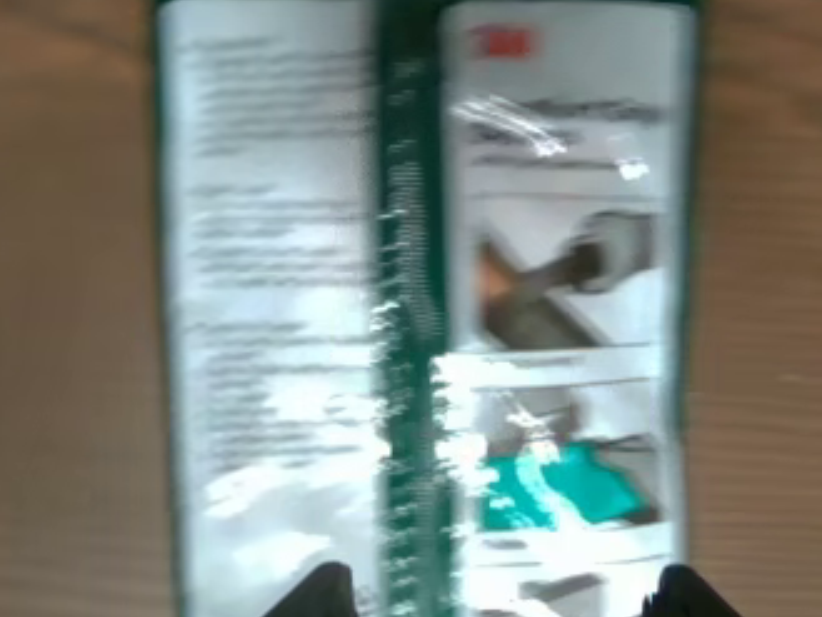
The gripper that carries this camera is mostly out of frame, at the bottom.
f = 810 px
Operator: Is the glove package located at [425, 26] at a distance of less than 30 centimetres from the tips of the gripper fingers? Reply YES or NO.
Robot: YES.
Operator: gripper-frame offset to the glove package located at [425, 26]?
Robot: Left 1.6 centimetres, up 5.1 centimetres, forward 13.5 centimetres.
